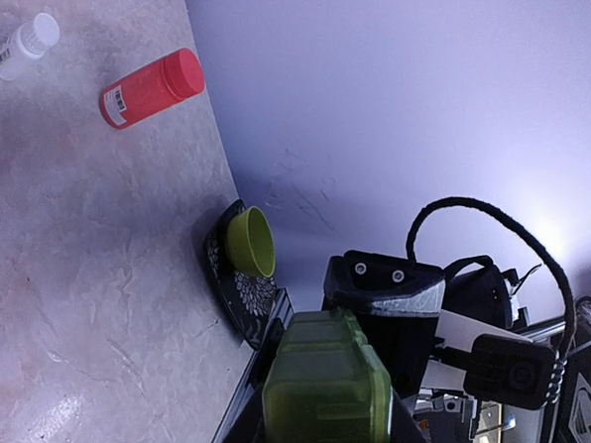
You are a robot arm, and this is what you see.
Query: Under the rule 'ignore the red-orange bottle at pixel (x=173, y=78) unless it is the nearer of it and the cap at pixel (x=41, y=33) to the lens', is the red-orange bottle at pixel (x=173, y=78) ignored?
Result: Yes.
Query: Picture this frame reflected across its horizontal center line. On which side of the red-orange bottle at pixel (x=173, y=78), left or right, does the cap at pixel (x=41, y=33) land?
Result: Left.
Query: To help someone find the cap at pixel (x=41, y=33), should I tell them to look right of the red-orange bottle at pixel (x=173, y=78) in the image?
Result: No.
